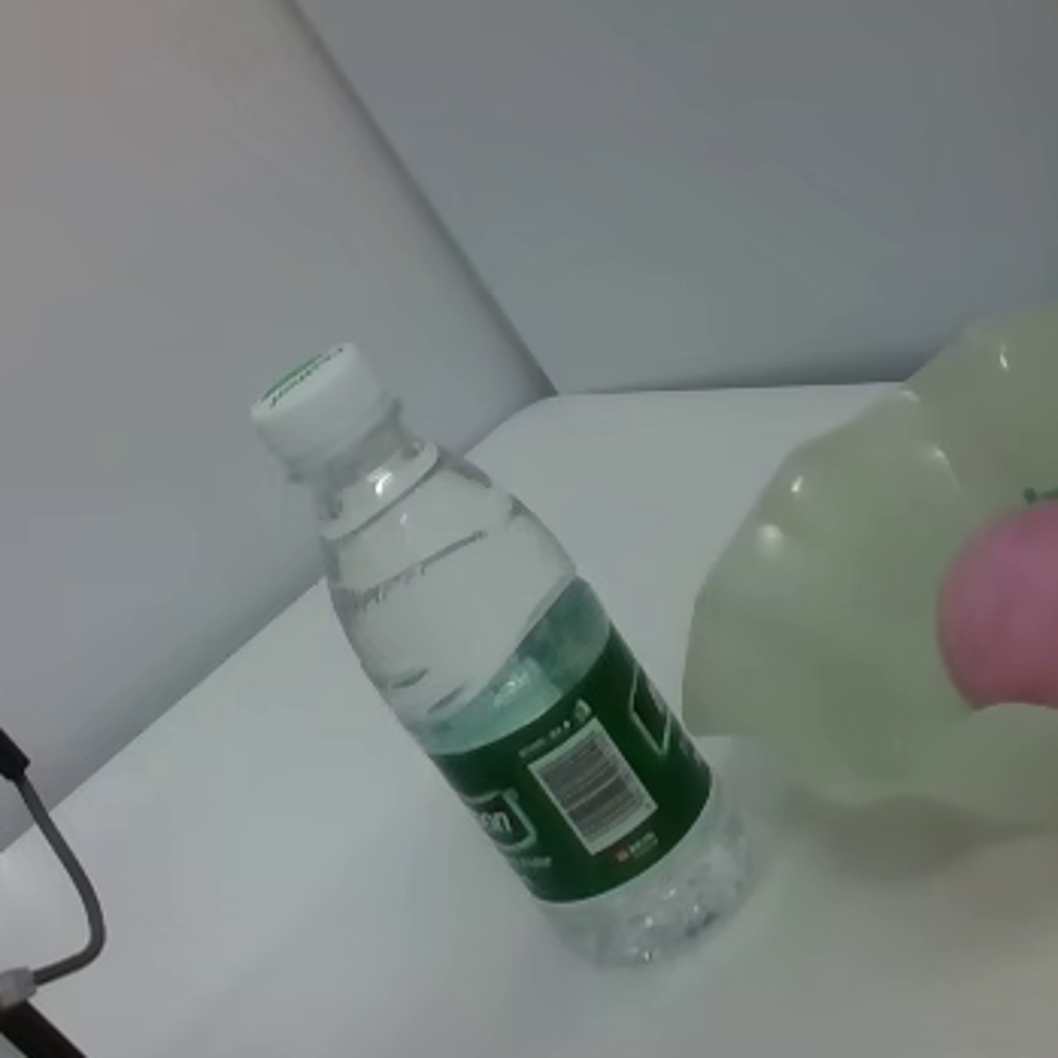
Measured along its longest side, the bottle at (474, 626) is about 17.6 cm.
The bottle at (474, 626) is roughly 5.7 cm across.
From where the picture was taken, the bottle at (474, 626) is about 44.3 cm away.
